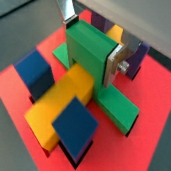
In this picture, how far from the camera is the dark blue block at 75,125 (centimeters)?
8.9 centimeters
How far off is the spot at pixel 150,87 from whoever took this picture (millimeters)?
173 millimeters
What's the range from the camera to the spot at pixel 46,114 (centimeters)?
11.7 centimeters
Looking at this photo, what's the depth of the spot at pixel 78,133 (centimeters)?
8.6 centimeters
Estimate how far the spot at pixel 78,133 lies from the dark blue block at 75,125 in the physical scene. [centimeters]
0.5 centimeters
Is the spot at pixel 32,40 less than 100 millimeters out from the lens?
no
